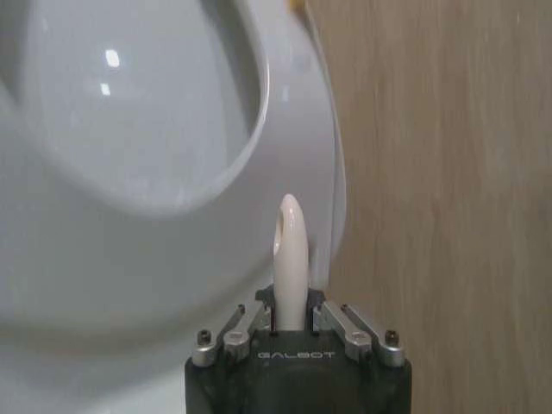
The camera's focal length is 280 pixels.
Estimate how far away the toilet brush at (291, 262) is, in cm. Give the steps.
Real size ≈ 2.2 cm
Edges: (273, 262), (308, 262)
Apparent size = 308 - 273 = 35 px
Depth = focal length × real size / apparent size = 280 × 2.2 / 35 = 17.6 cm
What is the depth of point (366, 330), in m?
0.138
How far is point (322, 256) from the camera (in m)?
0.288
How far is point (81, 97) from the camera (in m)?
0.232
